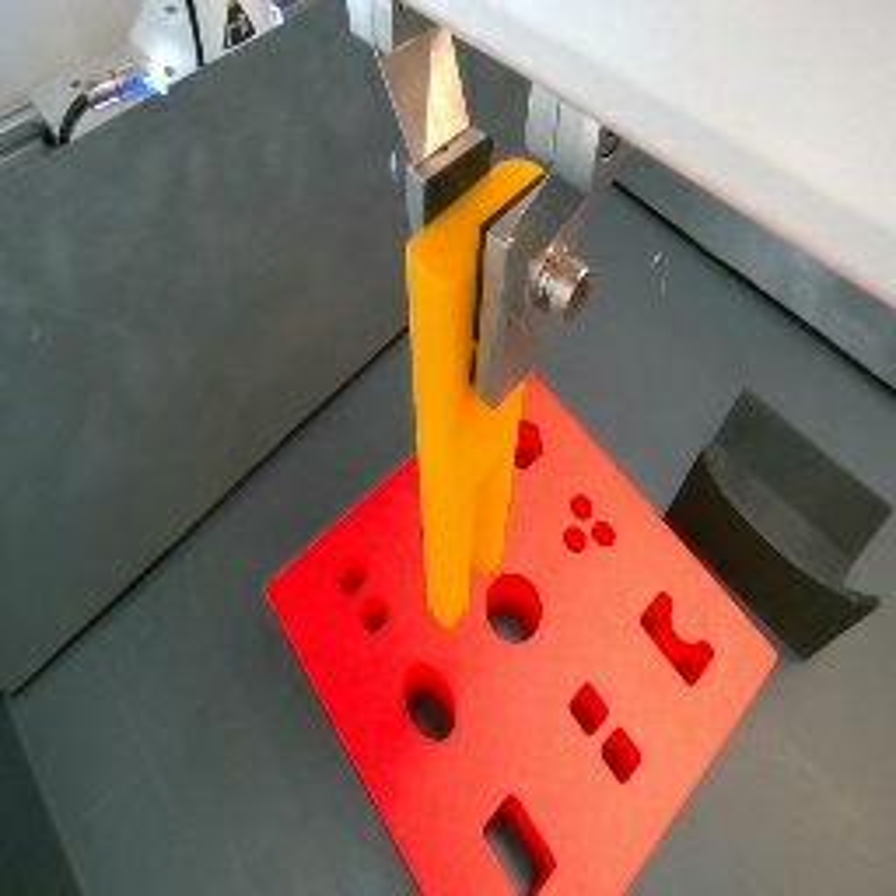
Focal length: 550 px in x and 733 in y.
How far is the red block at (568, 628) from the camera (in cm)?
31.3
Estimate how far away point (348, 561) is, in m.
0.36
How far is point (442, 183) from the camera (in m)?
0.13
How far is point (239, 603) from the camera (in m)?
0.40
